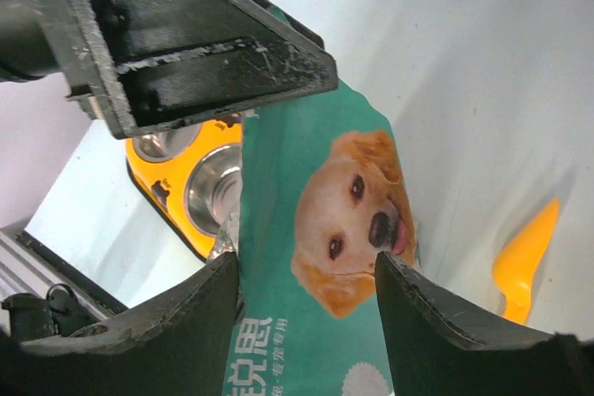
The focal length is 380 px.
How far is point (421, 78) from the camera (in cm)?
54.7
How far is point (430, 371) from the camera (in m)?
0.08
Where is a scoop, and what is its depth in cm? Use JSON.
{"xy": [517, 260], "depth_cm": 39.1}
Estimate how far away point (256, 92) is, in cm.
15.0
